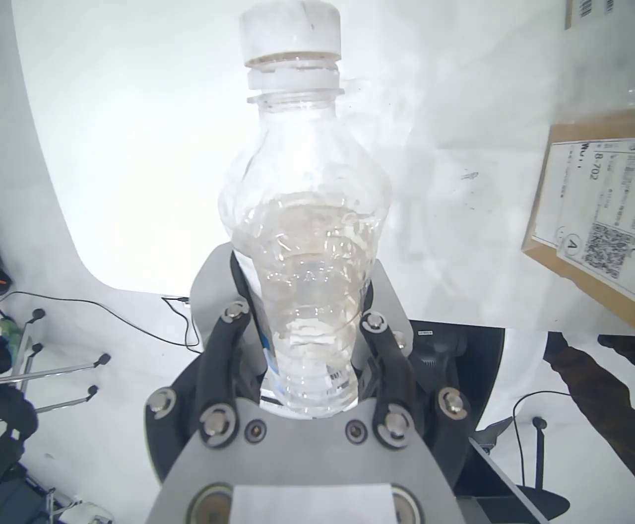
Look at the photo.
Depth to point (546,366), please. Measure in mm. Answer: About 889 mm
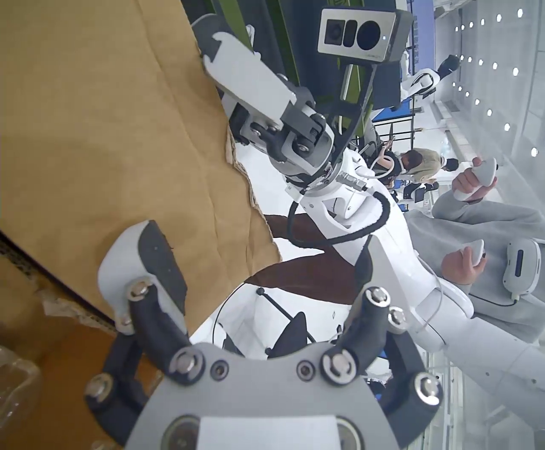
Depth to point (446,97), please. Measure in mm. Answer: About 4991 mm
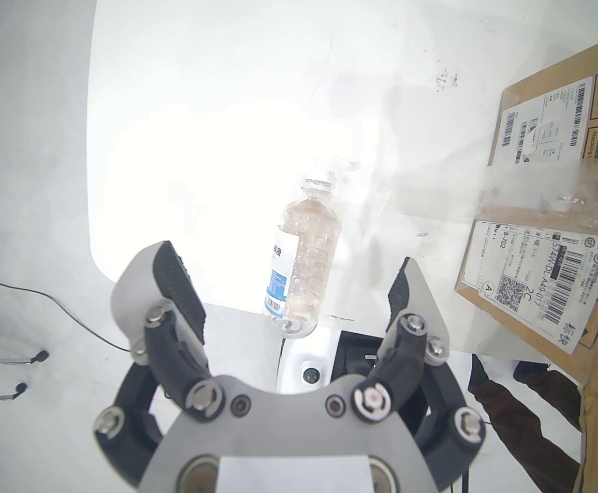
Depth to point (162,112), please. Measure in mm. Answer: About 254 mm
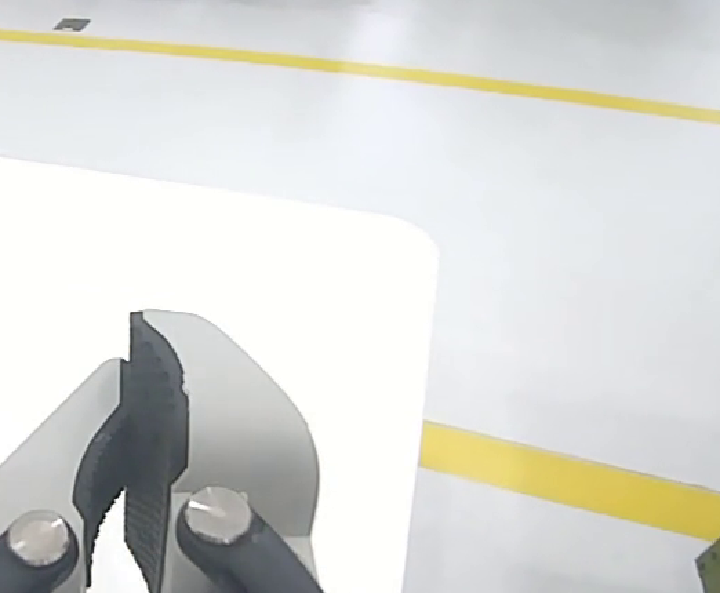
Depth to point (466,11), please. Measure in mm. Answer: About 2728 mm
